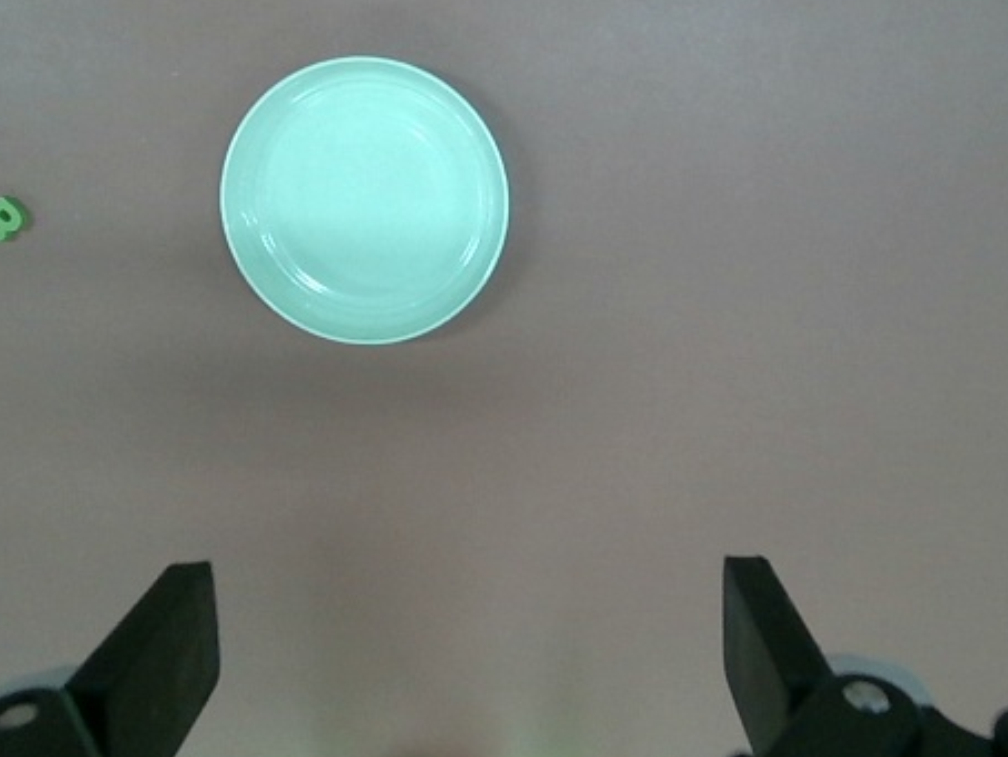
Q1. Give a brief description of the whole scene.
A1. A round, mint-green plate sits on a plain grey-brown surface, with part of a small green object showing at the left edge. Two dark gripper fingers reach in from the bottom corners.

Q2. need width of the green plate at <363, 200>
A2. 19.9 cm

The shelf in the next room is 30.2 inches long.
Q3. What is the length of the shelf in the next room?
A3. 30.2 inches

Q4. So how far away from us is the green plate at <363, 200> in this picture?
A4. 61.1 cm

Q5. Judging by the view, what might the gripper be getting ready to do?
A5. Possibly pick up or place something

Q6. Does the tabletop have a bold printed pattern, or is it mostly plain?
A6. The tabletop is mostly plain, with no bold printed pattern.

